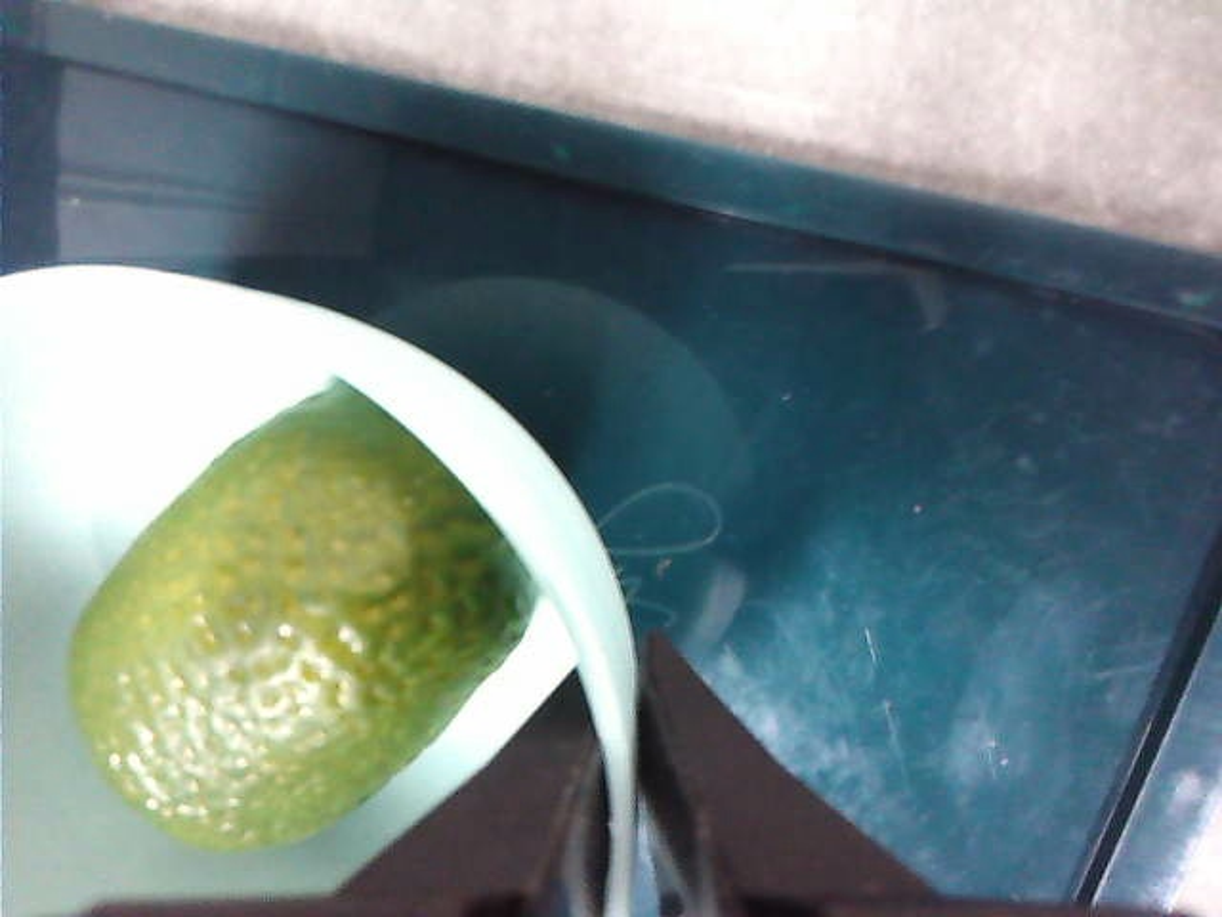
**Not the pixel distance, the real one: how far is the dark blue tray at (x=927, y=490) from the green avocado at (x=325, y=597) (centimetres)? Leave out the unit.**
9.3

